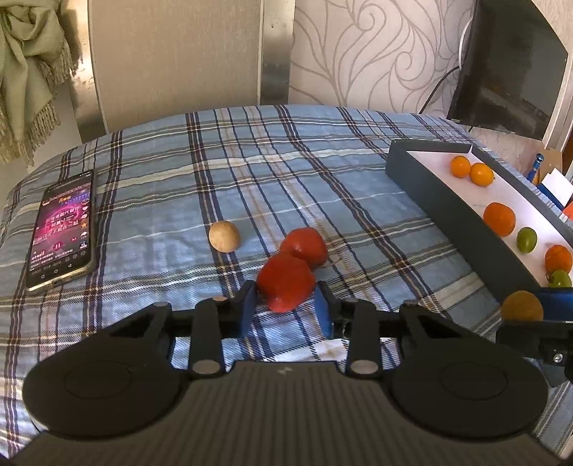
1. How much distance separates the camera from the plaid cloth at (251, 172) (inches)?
10.8 inches
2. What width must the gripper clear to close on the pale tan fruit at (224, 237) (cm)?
2.3 centimeters
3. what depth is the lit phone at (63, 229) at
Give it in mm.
185 millimeters
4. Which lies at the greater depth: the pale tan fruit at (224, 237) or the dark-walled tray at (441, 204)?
The dark-walled tray
